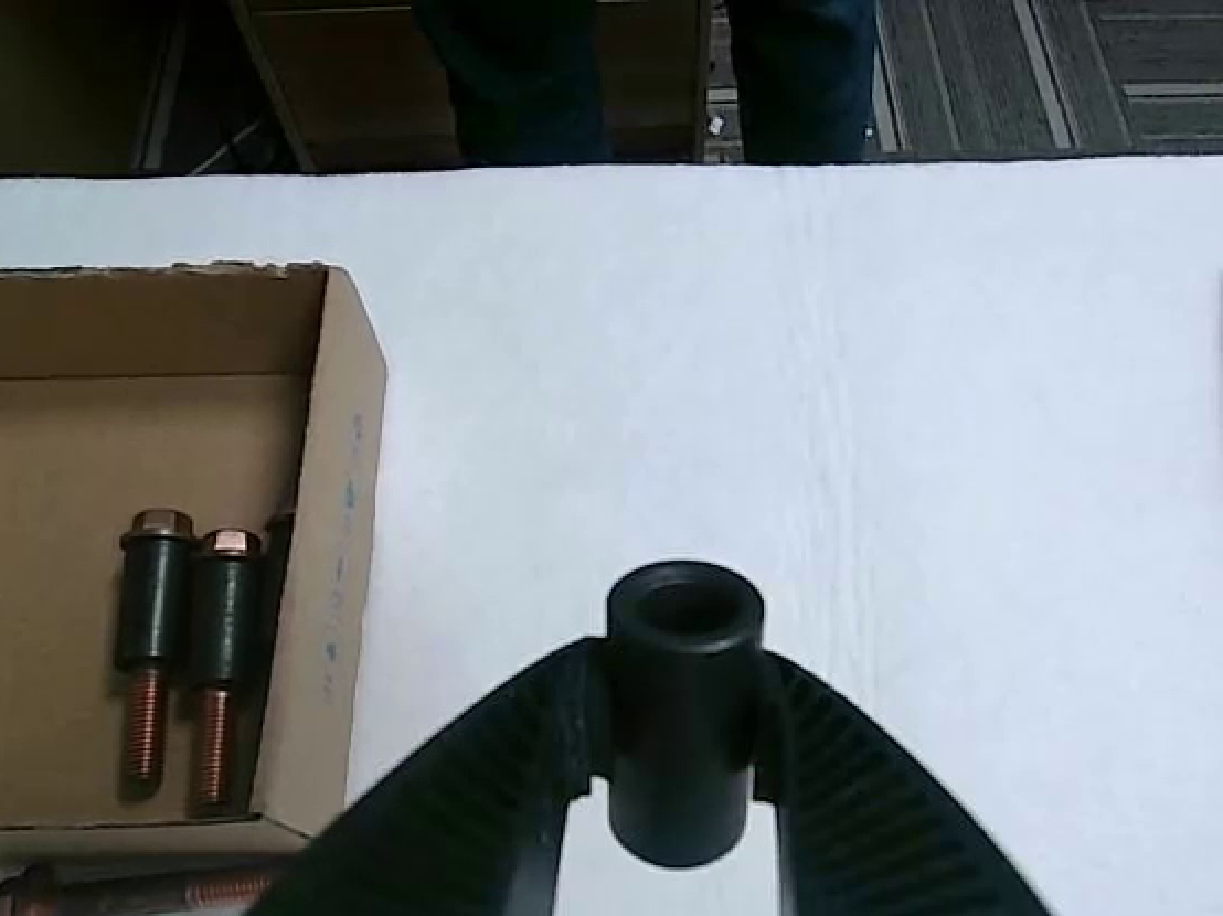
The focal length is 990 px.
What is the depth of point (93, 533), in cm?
30.5
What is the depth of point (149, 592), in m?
0.279
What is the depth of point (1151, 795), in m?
0.280
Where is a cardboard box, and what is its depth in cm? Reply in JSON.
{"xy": [215, 391], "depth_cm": 32.8}
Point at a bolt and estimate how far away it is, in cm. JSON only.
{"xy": [155, 546], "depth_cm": 28.3}
